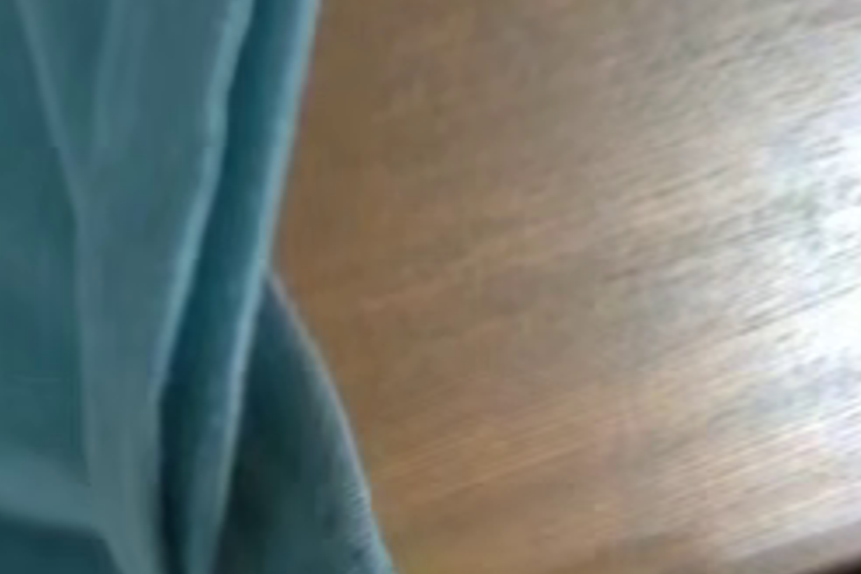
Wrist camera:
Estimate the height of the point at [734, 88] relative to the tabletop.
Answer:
About 0.0 centimeters
